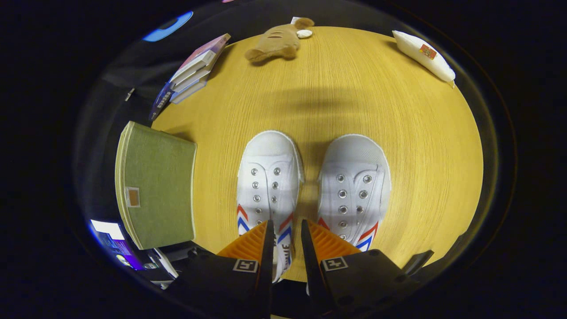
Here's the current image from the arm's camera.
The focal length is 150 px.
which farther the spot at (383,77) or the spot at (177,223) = spot at (177,223)
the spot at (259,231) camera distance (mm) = 120
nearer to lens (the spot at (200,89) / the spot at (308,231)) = spot at (308,231)
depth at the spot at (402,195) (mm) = 146
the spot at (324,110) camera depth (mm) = 200
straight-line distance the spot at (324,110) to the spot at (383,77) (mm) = 147
